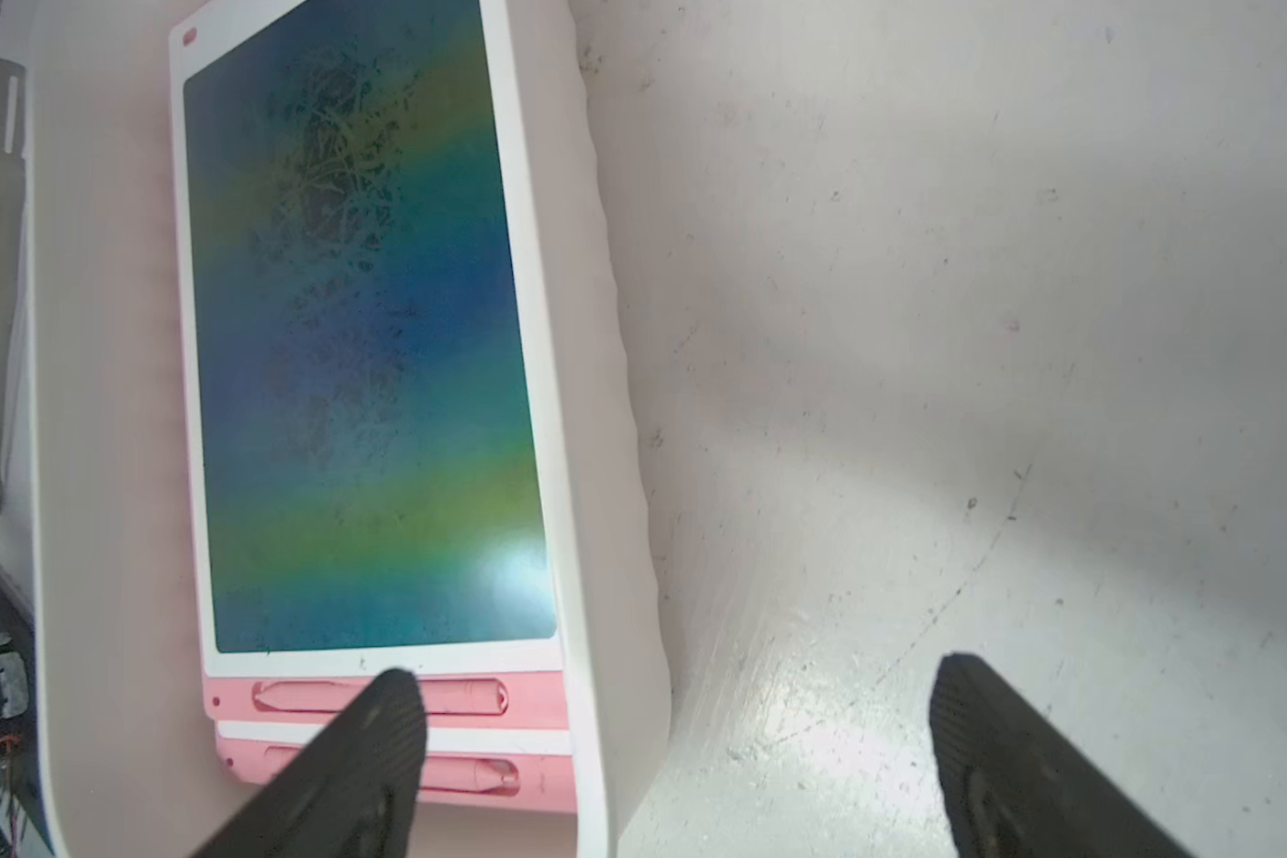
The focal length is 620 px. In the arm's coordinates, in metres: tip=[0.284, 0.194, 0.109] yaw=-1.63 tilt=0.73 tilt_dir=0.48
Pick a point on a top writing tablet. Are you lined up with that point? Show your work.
Top writing tablet: at (362, 271)
Spot straight below the gripper: (754, 568)
Error right in the picture: about -0.115 m
Error up in the picture: about 0.086 m
Picture right, in the arm's axes = (cos(yaw), sin(yaw)) = (cos(-1.63), sin(-1.63)) = (-0.059, -0.998)
Picture up, in the arm's axes = (-sin(yaw), cos(yaw)) = (0.998, -0.059)
Move = error right * picture right + error up * picture up = -0.115 * (-0.059, -0.998) + 0.086 * (0.998, -0.059) = (0.093, 0.110) m
New position = tip + move = (0.284, 0.194) + (0.093, 0.110) = (0.377, 0.304) m
Distance to move = sqrt(0.093^2 + 0.110^2) = 0.144 m
Lined up (within 0.02 m)? 0.144 >= 0.02, so no
